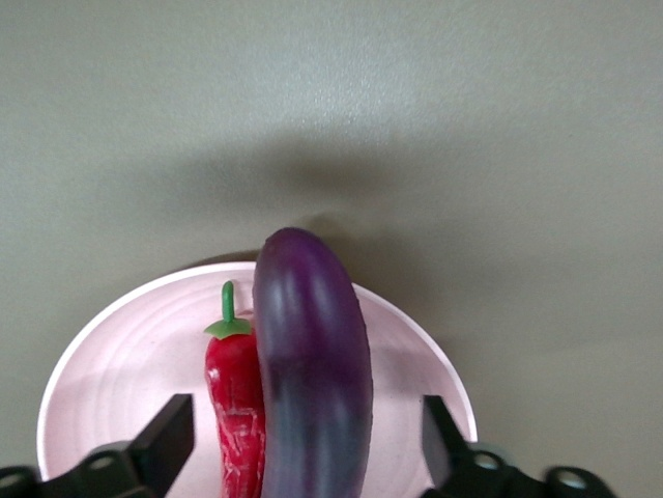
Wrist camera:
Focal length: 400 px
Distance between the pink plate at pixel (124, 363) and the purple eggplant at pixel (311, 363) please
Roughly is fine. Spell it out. one hundred eleven millimetres
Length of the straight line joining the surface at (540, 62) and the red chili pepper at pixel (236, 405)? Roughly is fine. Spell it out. one hundred eighty-three millimetres
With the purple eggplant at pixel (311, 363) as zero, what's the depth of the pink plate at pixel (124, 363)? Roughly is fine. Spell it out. sixty-four millimetres
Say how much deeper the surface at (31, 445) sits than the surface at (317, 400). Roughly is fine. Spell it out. eighty-four millimetres
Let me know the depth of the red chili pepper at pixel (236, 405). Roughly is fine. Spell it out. one hundred fifty-six millimetres
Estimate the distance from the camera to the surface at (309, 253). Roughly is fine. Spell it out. one hundred twenty-three millimetres
